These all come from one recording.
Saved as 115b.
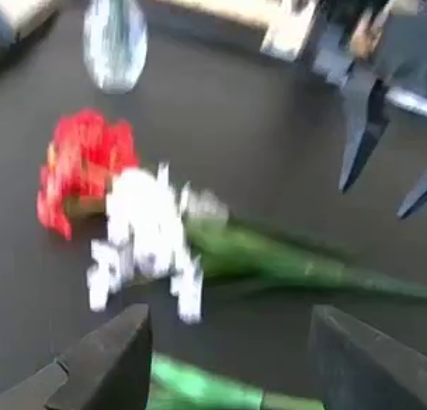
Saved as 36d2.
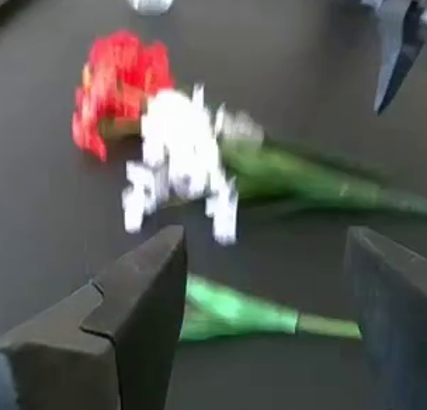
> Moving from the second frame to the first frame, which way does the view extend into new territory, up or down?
Up.
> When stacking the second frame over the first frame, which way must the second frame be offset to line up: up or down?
Down.
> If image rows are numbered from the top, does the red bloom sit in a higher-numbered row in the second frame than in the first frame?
No.
